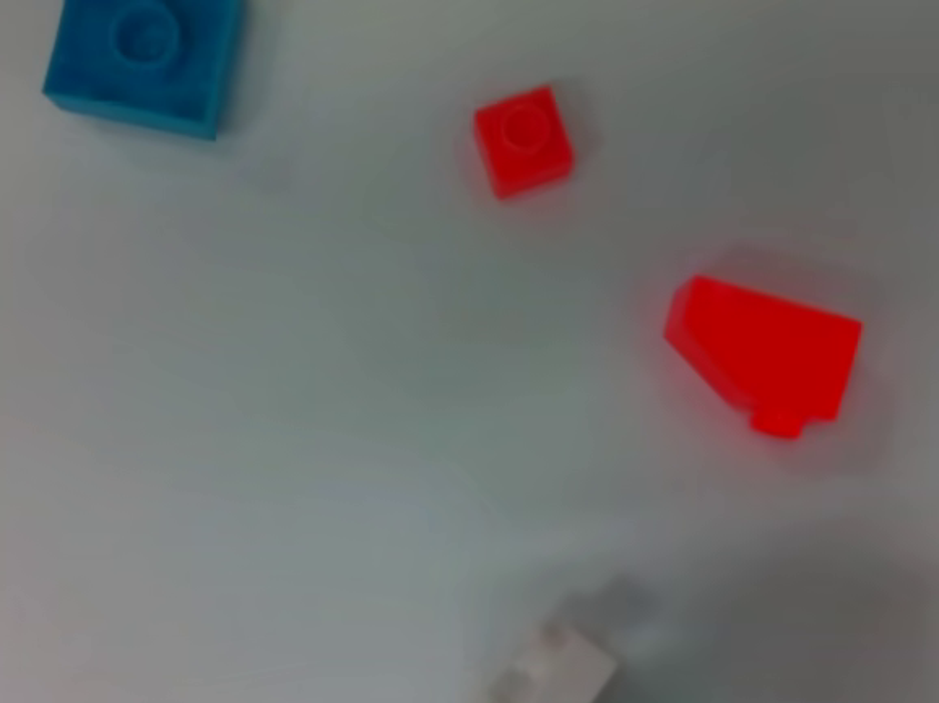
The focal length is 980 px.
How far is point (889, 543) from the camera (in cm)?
19.6
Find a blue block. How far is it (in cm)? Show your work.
Location: (147, 64)
Edge pixels: (57, 36), (231, 71)
Size in pixels = sqrt((231 - 57)**2 + (71 - 36)**2) = 177 px
Real size ~ 3.3 cm
Depth = focal length * real size / size in pixels = 980 * 3.3 / 177 = 18.3 cm
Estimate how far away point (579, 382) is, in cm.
19.8
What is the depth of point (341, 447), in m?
0.196
